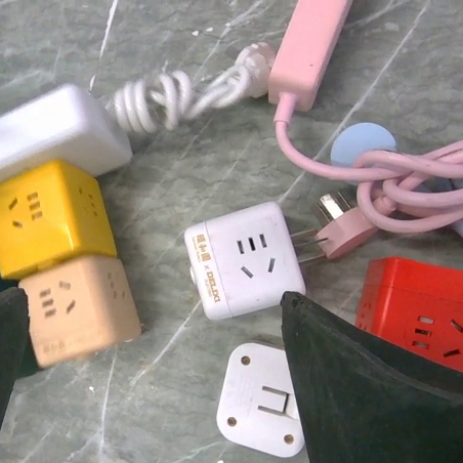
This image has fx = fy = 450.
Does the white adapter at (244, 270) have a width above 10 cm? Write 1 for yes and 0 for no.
0
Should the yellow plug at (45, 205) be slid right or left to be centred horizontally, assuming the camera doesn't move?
Right
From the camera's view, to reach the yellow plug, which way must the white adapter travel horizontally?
Left
